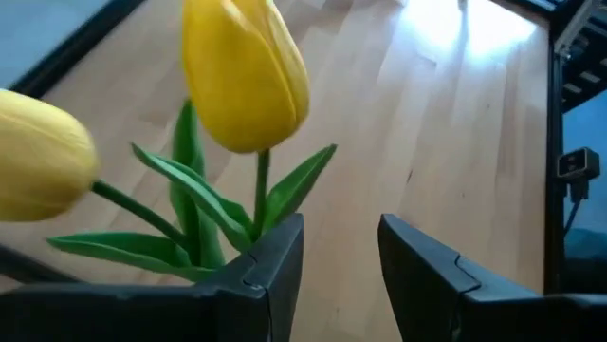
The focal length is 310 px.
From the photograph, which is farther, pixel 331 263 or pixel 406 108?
pixel 406 108

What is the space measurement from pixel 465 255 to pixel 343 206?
0.19m

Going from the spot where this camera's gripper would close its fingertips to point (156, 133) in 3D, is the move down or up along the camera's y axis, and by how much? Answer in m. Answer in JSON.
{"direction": "up", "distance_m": 0.072}

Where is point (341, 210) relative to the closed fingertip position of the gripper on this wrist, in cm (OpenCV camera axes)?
(3.9, 3.1, 31.2)

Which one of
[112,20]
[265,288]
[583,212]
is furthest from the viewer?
[583,212]

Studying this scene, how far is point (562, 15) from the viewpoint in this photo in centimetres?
68.1

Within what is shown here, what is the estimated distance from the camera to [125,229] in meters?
0.35

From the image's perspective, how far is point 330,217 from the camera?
0.41 meters

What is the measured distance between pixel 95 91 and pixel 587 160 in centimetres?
74.2

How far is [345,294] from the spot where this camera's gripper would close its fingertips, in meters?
0.30

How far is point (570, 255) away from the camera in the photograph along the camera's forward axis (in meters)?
0.49

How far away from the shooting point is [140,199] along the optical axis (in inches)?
14.33

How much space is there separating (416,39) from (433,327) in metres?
0.64

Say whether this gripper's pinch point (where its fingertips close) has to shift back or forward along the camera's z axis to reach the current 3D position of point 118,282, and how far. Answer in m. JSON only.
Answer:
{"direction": "forward", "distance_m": 0.216}

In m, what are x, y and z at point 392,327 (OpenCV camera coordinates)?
(0.106, 0.190, 0.378)

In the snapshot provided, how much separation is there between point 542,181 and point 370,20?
1.400ft

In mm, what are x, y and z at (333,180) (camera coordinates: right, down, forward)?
(38, 9, 436)

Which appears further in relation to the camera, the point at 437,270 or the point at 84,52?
the point at 84,52

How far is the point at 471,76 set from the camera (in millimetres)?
596

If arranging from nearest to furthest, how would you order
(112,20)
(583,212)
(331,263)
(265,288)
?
(265,288) → (331,263) → (112,20) → (583,212)

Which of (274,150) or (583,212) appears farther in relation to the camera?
(583,212)

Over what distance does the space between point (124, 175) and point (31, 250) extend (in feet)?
0.38

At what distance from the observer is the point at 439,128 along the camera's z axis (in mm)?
522

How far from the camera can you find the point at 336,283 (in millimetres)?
382

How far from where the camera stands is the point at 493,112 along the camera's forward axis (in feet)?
1.87

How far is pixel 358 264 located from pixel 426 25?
509 millimetres

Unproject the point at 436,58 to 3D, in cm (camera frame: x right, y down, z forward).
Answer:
(25.2, -22.3, 59.1)
